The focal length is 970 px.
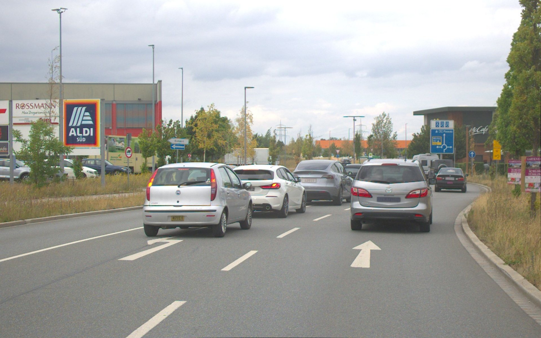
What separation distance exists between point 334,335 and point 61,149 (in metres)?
33.5

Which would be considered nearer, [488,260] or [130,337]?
[130,337]

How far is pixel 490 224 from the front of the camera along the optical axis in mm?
21314

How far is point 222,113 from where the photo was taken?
66419 millimetres

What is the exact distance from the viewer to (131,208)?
3199 centimetres

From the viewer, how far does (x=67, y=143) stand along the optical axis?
4069cm

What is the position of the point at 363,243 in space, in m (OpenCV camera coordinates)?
(1.81, 1.47, 18.36)

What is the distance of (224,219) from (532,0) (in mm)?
9847

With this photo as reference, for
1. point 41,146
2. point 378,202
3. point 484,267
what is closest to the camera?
point 484,267

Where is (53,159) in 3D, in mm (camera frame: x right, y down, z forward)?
(-9191, -248, 41232)

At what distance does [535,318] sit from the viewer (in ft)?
31.4

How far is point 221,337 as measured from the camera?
328 inches

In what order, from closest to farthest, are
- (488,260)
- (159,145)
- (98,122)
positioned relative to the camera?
(488,260)
(98,122)
(159,145)

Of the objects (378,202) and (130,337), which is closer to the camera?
(130,337)

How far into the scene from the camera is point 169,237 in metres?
18.9

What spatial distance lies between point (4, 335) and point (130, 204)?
24.4m

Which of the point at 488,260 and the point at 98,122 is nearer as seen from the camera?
the point at 488,260

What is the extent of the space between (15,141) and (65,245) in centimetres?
3337

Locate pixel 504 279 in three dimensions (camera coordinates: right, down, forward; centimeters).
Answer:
(316, 152, 1294)

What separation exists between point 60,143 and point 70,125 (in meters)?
7.81

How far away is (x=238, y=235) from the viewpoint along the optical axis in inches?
774

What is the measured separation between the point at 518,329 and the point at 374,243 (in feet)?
29.7

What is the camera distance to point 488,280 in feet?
41.6
